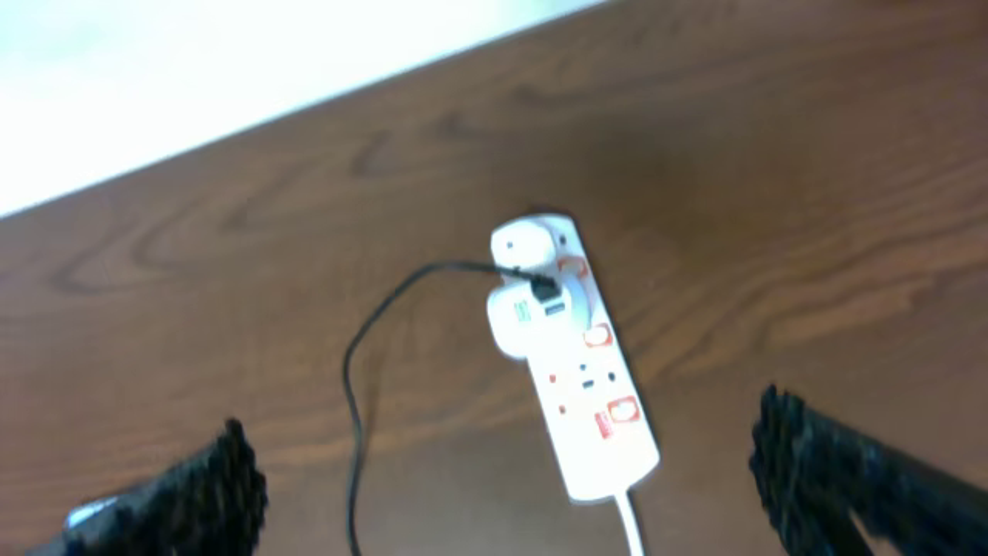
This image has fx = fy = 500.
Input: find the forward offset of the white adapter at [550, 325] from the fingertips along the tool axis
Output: The white adapter at [550, 325] is 21.9 centimeters ahead.
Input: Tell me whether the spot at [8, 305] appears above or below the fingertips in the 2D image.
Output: The spot at [8, 305] appears above the fingertips in the 2D image.
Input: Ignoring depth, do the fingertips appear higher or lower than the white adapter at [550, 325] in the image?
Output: The fingertips are lower in the image.
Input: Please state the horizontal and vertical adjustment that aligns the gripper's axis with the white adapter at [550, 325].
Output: It's 3.9 centimeters right and 9.7 centimeters down in the gripper's frame.
